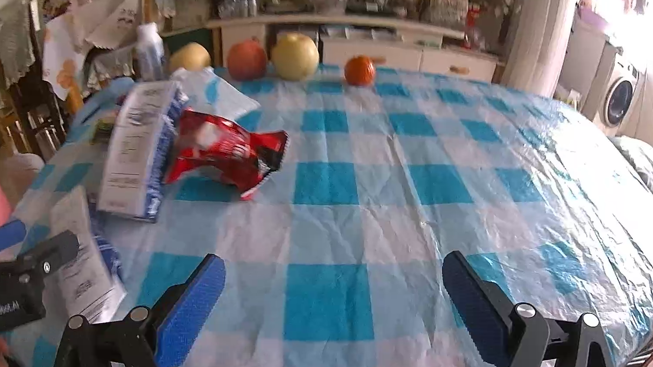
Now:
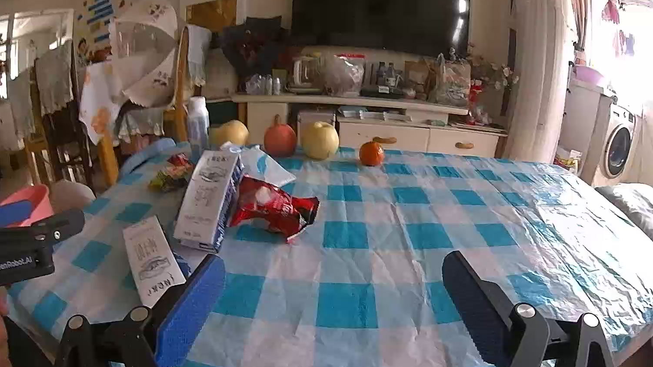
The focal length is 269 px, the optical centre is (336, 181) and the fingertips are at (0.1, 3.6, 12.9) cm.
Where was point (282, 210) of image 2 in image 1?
[233, 154]
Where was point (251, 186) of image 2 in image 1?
[193, 123]
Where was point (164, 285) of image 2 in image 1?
[87, 286]
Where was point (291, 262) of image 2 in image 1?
[249, 232]
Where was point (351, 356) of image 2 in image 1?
out of view
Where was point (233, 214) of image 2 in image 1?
[172, 165]
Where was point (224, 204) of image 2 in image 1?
[156, 154]
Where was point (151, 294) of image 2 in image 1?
[77, 299]
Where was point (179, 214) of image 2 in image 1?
[104, 176]
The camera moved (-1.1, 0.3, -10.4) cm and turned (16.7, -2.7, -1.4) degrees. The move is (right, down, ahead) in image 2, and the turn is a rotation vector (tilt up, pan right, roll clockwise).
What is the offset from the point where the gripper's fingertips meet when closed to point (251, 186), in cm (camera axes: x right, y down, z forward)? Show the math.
Match in image 1: (193, 123)
Lens distortion: too large to triangulate
Depth by eye ~ 32.9 cm
Right of the camera ~ -10.7 cm
Down from the camera ~ 0.6 cm
Offset = (right, down, depth) - fingertips = (-10.7, 0.6, 32.9) - (0.1, 3.6, 12.9) = (-10.8, -3.0, 20.0) cm
If I closed now, would that point be between the fingertips? no
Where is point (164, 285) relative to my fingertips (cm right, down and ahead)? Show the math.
Match in image 1: (87, 286)
Lens distortion: too large to triangulate
Depth by eye ~ 20.2 cm
Right of the camera ~ -16.2 cm
Down from the camera ~ 9.9 cm
Offset = (right, down, depth) - fingertips = (-16.2, 9.9, 20.2) - (0.1, 3.6, 12.9) = (-16.3, 6.3, 7.3) cm
If I closed now, would that point be between the fingertips? no
